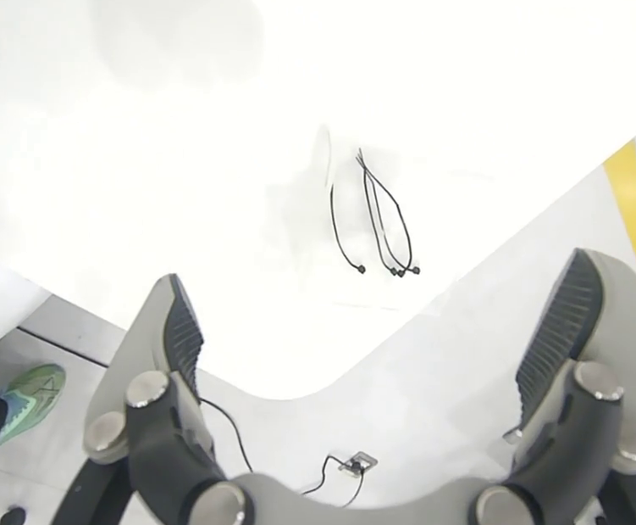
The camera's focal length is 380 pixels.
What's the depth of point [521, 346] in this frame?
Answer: 131.7 cm
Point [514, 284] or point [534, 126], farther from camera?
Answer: point [514, 284]
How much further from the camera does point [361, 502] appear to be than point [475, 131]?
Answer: 142.8 cm
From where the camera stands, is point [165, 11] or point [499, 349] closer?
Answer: point [165, 11]
